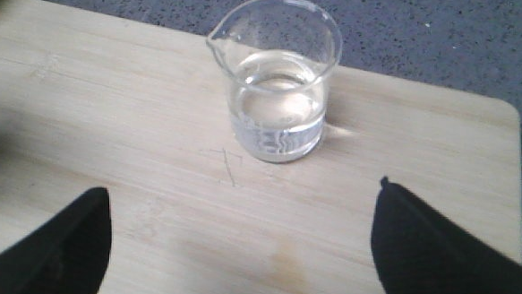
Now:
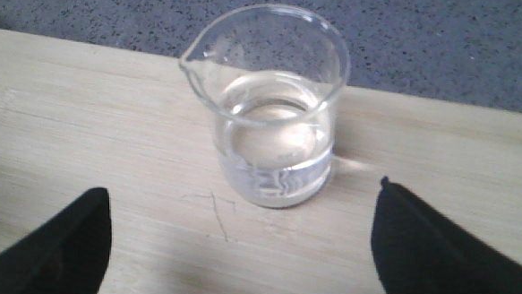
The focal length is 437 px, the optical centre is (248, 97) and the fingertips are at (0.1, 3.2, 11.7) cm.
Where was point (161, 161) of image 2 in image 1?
[182, 121]
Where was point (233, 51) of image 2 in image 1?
[246, 31]
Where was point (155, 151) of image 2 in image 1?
[177, 112]
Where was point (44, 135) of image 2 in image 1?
[84, 95]
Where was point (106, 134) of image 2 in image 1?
[136, 97]
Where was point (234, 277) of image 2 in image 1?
[238, 213]
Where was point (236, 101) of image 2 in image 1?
[248, 73]
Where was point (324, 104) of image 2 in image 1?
[319, 79]
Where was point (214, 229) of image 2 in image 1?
[224, 176]
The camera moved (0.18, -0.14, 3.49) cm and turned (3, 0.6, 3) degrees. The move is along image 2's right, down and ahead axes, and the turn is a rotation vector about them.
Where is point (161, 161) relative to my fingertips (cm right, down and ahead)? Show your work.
In image 1: (182, 121)
Lens distortion: small
Corrected for the turn = (182, 121) rotated by (-3, -0.6, -3) degrees = (179, 148)
Shift in x = 179 - 161 = 18 px
Pixels from centre = 179 - 248 = -69 px
Depth = (focal length × move right - pixels from centre × move ahead) / shift = (437 × 0.18 - (-69) × 3.49) / 18 = (78.66 - (-240.81)) / 18 = 319.47 / 18 = 17.7 cm
Right of the camera = (x - centre x) × depth / focal length = (161 - 248) × 17.7 / 437 = -3.5 cm
Down from the camera = (y - centre y) × depth / focal length = (161 - 97) × 17.7 / 437 = 2.6 cm
Offset = (right, down, depth) - fingertips = (-3.5, 2.6, 17.7) - (0.1, 3.2, 11.7) = (-3.6, -0.6, 6.0) cm
Is that point where the fingertips would close? no
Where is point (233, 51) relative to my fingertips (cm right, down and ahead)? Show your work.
In image 1: (246, 31)
Lens distortion: small
Corrected for the turn = (246, 31) rotated by (-3, -0.6, -3) degrees = (239, 55)
Shift in x = 239 - 233 = 6 px, too small to triangulate
Depth ≈ 14.4 cm
Right of the camera = (x - centre x) × depth / focal length = (233 - 248) × 14.4 / 437 = -0.5 cm
Down from the camera = (y - centre y) × depth / focal length = (51 - 97) × 14.4 / 437 = -1.5 cm
Offset = (right, down, depth) - fingertips = (-0.5, -1.5, 14.4) - (0.1, 3.2, 11.7) = (-0.6, -4.7, 2.7) cm
Is that point where the fingertips would close? no
